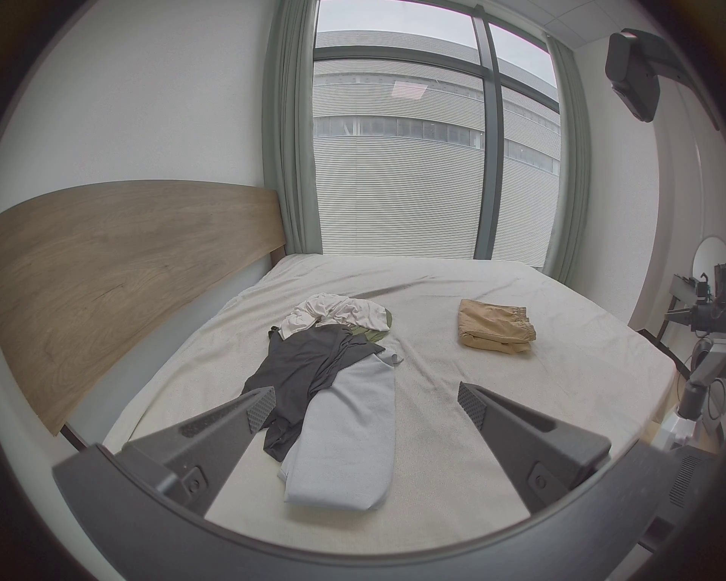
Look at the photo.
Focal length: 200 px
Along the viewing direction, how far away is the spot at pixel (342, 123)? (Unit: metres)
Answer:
1.159
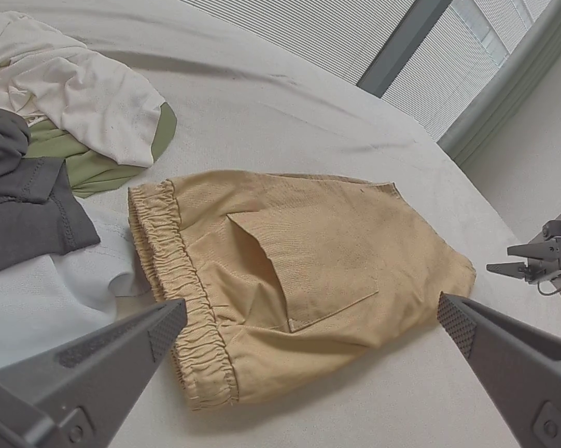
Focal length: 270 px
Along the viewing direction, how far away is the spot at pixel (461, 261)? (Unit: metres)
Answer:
0.419
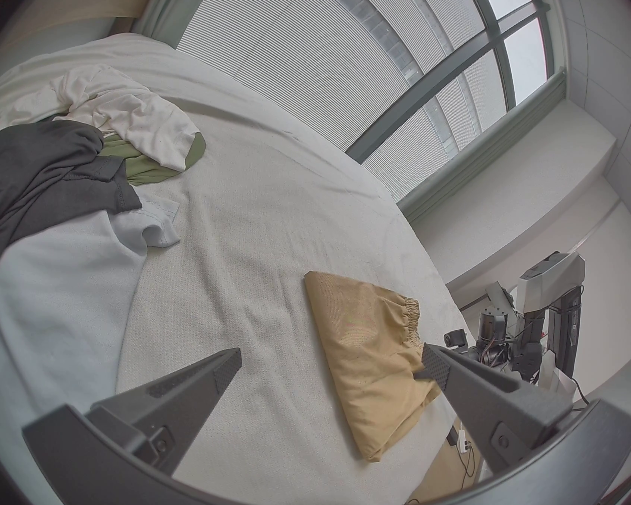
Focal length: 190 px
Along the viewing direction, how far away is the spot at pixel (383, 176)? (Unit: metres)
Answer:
1.536
